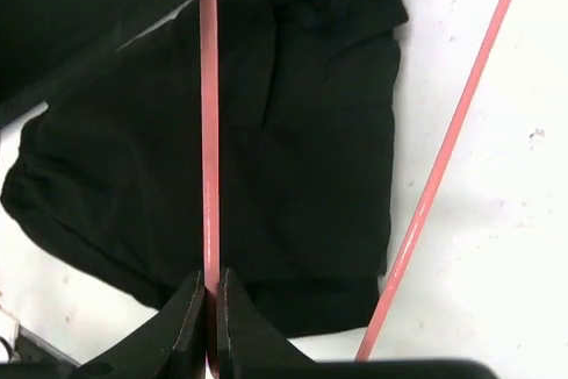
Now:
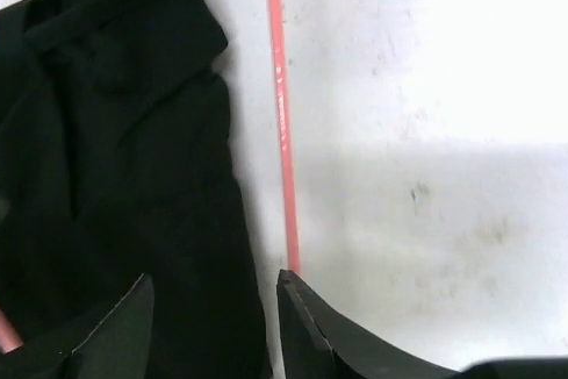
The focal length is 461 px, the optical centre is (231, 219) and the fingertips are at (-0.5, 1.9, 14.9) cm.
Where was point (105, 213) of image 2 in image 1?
[288, 123]
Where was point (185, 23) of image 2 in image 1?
out of view
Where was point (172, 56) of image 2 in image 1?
[371, 16]
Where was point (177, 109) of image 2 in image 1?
[366, 52]
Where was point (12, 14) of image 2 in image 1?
out of view
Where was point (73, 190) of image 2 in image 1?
[266, 107]
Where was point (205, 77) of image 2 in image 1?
[388, 37]
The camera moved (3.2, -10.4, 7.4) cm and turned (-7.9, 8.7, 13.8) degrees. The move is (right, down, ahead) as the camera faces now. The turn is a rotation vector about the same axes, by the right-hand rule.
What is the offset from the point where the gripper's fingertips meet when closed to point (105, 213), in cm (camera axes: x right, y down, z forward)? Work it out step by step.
In image 1: (288, 123)
Lens distortion: small
Without the rotation = (288, 123) rotated by (7.9, -8.7, -13.8) degrees = (186, 52)
Disparity in y = 52 − 213 = -161 px
Pixels from centre = 52 − 219 = -167 px
Depth = (focal length × move down − pixels from centre × move ahead) ÷ disparity = (461 × (-10.4) − (-167) × 7.4) ÷ (-161) = (-4794.4 − (-1235.8)) ÷ (-161) = -3558.6 ÷ (-161) = 22.1 cm
Right of the camera = (x − centre x) × depth ÷ focal length = (105 − 231) × 22.1 ÷ 461 = -6.0 cm
Down from the camera = (y − centre y) × depth ÷ focal length = (213 − 219) × 22.1 ÷ 461 = -0.3 cm
Offset = (right, down, depth) − fingertips = (-6.0, -0.3, 22.1) − (-0.5, 1.9, 14.9) = (-5.5, -2.2, 7.2) cm
Between the fingers? no
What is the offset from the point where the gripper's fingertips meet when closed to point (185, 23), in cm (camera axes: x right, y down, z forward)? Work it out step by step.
In image 1: out of view, so can't triangulate
Estimated depth ≈ 18.9 cm
Right of the camera = (x − centre x) × depth ÷ focal length = (185 − 231) × 18.9 ÷ 461 = -1.9 cm
Down from the camera = (y − centre y) × depth ÷ focal length = (23 − 219) × 18.9 ÷ 461 = -8.0 cm
Offset = (right, down, depth) − fingertips = (-1.9, -8.0, 18.9) − (-0.5, 1.9, 14.9) = (-1.4, -9.9, 4.0) cm
Between the fingers? no
